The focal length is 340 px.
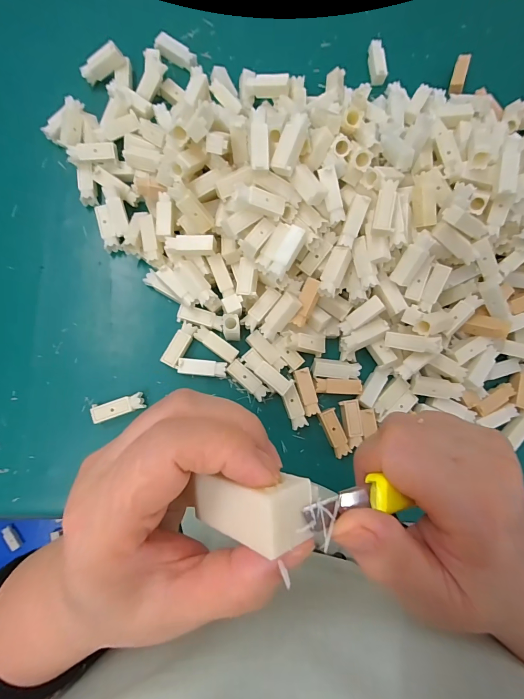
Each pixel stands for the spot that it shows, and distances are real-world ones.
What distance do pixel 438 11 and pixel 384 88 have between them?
0.618ft

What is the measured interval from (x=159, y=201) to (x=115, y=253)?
0.097m

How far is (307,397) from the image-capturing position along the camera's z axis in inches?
17.51

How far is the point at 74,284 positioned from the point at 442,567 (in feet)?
1.635

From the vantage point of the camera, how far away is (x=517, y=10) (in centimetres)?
56.8

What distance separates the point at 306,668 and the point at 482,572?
0.082 m

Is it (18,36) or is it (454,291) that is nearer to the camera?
(454,291)

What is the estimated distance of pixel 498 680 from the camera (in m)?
0.145

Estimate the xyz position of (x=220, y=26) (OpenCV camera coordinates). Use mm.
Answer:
(-66, -509, 538)

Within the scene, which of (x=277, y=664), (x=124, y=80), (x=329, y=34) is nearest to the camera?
(x=277, y=664)

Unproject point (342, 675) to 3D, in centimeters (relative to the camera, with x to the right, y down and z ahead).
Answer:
(3.3, 13.5, 14.2)

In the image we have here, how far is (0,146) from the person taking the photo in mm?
481

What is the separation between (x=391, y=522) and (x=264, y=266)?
320 millimetres

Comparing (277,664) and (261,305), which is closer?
(277,664)

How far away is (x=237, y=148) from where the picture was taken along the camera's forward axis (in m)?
0.417

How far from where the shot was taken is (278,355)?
45.1 cm

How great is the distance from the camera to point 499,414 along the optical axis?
0.461 metres

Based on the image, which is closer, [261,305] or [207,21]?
[261,305]

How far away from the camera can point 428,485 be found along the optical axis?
0.423 feet

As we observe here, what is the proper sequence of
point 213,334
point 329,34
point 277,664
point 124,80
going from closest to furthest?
1. point 277,664
2. point 213,334
3. point 124,80
4. point 329,34

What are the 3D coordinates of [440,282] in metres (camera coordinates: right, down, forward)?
(0.225, -0.084, 0.429)

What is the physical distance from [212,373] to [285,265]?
164 millimetres

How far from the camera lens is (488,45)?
0.553 meters
